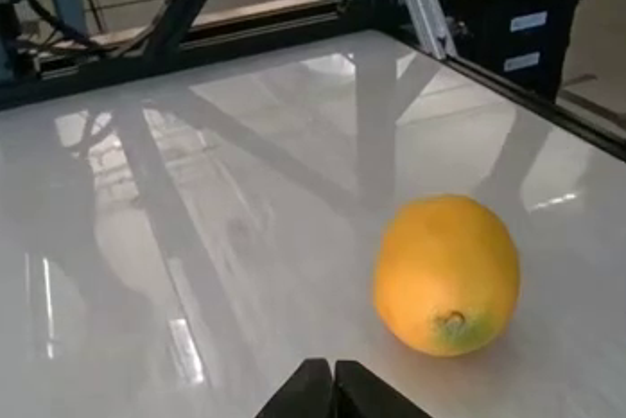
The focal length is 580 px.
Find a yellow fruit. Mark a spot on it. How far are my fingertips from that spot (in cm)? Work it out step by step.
Where the fingertips would meet: pixel (337, 389), depth ~ 11.0 cm
Yellow fruit: pixel (445, 293), depth ~ 20.7 cm
Forward = object depth - fingertip depth = 20.7 - 11.0 = 9.7 cm
Right of the fingertips ~ 4.8 cm
Down from the fingertips ~ -1.7 cm
Straight-line distance = sqrt(forward**2 + right**2 + down**2) = sqrt(9.7**2 + 4.8**2 + (-1.7)**2) = 11.0 cm
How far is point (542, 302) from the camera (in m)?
0.256
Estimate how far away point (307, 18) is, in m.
0.555
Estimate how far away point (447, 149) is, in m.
0.369
